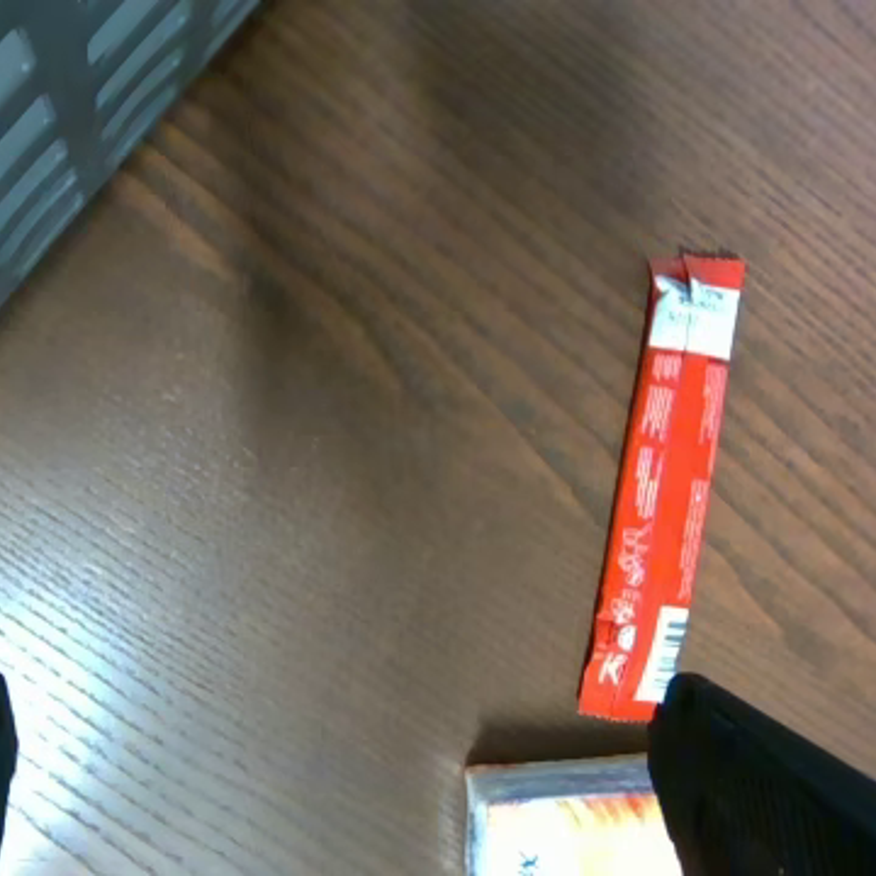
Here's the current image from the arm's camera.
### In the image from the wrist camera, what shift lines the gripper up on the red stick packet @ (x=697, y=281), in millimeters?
124 mm to the right, then 4 mm up.

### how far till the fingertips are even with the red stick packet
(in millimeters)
189 mm.

